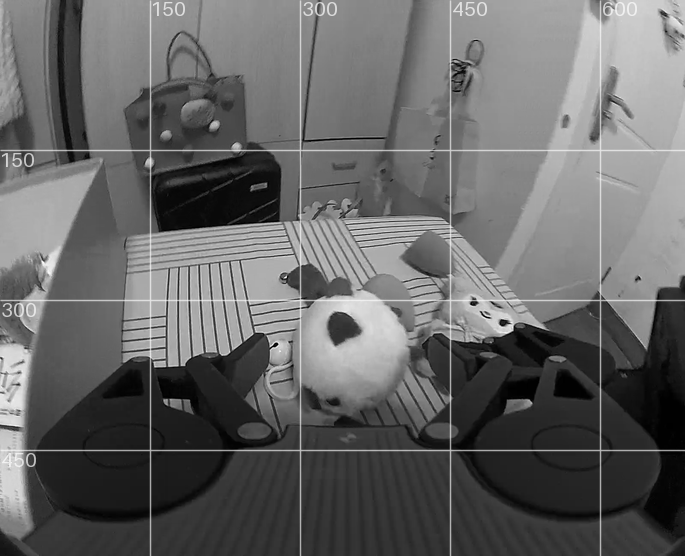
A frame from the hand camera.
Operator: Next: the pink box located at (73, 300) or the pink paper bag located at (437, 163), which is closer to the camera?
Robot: the pink box
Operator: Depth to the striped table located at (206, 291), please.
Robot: 25.3 cm
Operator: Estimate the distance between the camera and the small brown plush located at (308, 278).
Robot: 26.4 cm
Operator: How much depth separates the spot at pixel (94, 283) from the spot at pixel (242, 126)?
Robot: 54.0 cm
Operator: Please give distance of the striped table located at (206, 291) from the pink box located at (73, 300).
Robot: 13.5 cm
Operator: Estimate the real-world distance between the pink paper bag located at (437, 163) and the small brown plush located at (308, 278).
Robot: 69.8 cm
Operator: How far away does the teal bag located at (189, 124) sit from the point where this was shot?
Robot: 60.2 cm
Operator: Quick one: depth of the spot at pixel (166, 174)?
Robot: 66.9 cm
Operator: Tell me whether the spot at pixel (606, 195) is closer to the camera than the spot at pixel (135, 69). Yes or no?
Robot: no
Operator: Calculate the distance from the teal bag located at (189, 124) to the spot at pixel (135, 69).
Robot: 28.8 cm
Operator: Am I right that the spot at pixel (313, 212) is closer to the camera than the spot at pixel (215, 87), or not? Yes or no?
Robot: no
